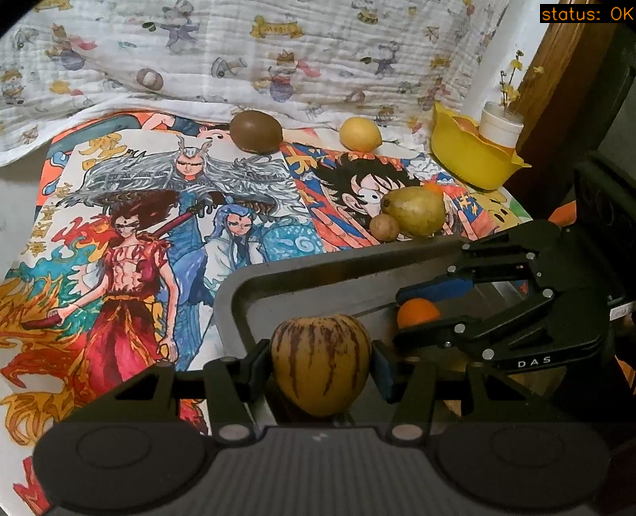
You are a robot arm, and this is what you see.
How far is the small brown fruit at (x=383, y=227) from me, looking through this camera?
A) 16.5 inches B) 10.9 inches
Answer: B) 10.9 inches
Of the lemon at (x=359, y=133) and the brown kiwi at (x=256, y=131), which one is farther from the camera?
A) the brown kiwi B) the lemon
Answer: B) the lemon
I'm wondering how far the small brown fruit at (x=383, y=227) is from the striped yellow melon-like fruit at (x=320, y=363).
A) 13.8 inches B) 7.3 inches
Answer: B) 7.3 inches
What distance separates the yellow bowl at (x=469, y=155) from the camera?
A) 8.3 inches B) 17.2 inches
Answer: B) 17.2 inches
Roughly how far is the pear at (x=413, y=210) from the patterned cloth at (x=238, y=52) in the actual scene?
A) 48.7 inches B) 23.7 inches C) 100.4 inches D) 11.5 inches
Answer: D) 11.5 inches
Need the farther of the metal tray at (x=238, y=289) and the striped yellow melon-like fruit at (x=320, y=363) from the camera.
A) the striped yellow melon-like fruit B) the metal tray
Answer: B) the metal tray
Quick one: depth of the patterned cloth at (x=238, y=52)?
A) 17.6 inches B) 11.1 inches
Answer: B) 11.1 inches
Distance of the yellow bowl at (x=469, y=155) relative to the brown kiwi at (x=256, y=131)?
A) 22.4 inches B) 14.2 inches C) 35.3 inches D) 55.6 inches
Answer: B) 14.2 inches
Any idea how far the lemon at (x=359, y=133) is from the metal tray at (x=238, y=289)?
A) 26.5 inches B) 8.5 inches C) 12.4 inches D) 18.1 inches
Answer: C) 12.4 inches
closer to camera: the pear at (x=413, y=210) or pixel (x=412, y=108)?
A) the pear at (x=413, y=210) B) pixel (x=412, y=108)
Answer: A) the pear at (x=413, y=210)
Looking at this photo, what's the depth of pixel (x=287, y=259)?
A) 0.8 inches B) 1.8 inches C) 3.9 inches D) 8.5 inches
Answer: D) 8.5 inches
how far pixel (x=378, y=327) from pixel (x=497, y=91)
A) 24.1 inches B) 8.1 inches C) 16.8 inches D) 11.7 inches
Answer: A) 24.1 inches
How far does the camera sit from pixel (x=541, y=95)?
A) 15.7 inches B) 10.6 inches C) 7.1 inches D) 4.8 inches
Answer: A) 15.7 inches
